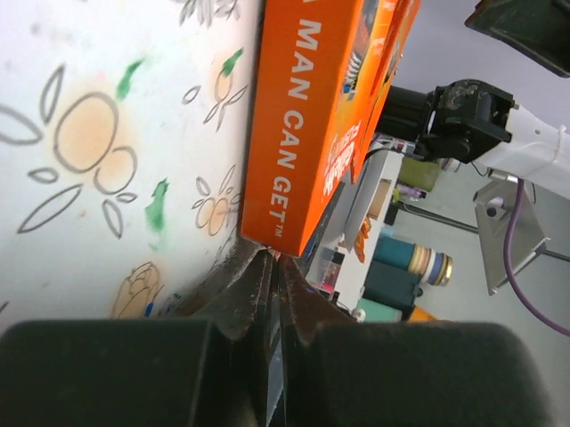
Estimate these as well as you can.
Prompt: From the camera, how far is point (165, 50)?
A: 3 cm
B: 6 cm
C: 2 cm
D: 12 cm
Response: B

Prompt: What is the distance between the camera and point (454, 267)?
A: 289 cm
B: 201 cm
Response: A

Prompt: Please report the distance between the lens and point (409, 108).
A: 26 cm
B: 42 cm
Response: B

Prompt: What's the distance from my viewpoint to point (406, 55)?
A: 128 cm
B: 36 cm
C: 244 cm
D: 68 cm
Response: D

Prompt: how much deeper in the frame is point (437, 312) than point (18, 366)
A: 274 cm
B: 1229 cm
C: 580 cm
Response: A

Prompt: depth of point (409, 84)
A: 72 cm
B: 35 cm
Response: A

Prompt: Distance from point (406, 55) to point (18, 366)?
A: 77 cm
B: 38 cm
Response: A

